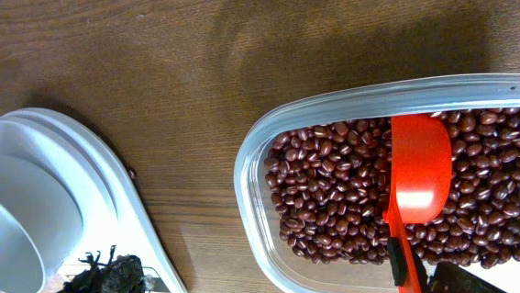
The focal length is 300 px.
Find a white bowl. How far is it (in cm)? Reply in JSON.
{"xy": [41, 226], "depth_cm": 21.2}
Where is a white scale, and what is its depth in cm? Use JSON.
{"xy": [46, 139], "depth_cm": 22.6}
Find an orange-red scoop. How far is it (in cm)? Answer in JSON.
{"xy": [420, 142], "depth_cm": 13.1}
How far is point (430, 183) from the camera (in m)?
0.131
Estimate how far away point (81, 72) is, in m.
0.238
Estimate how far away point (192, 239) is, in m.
0.286
